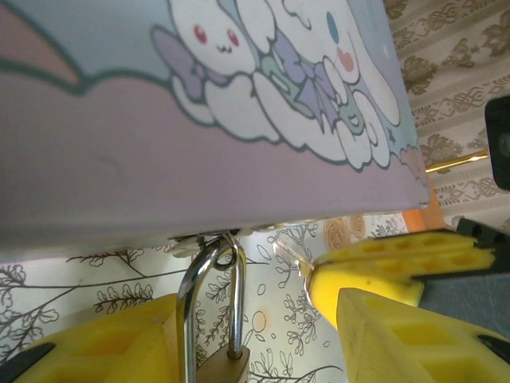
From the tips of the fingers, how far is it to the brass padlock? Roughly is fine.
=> Estimated at 3 cm.
